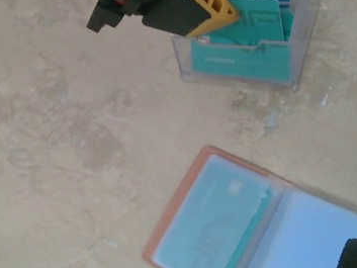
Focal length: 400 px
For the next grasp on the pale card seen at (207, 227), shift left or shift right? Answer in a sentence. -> In this image, the pale card seen at (207, 227) sits on the gripper's right.
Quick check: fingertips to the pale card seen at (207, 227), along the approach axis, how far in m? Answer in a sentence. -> Along the tool axis, the pale card seen at (207, 227) sits beyond the tool tip by 0.159 m.
